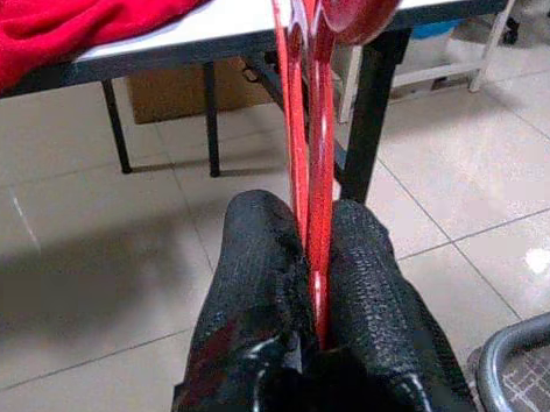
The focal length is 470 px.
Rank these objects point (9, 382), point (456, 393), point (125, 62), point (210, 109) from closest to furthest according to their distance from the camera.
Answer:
1. point (456, 393)
2. point (125, 62)
3. point (9, 382)
4. point (210, 109)

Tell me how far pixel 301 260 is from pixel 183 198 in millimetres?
1051

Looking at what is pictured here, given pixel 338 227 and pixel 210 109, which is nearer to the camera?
pixel 338 227

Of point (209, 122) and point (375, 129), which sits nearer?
point (375, 129)

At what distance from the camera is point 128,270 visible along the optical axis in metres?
0.967

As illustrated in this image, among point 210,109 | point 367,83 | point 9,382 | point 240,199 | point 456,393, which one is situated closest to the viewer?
point 456,393

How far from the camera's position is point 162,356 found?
0.862m

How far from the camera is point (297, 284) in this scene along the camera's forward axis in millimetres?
65

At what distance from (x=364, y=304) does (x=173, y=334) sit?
2.882ft

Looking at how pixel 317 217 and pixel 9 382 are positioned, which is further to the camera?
pixel 9 382

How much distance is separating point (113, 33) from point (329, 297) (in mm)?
253

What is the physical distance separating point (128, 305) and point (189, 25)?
29.02 inches

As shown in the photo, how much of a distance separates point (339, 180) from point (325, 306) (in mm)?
478

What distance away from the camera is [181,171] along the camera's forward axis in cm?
115.3

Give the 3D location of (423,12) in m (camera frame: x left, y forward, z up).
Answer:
(-0.108, 0.336, 0.141)

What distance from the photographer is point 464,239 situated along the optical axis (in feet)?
3.528

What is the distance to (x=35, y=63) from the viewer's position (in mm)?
242

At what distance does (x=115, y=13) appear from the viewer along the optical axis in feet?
0.891

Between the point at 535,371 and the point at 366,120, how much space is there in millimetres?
278

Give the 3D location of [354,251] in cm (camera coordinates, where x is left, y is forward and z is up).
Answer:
(-1.2, 7.0, -0.7)

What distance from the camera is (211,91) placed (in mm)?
1008

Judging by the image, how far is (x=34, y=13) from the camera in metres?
0.256

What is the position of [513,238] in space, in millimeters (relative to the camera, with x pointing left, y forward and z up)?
(-538, 1081, -72)
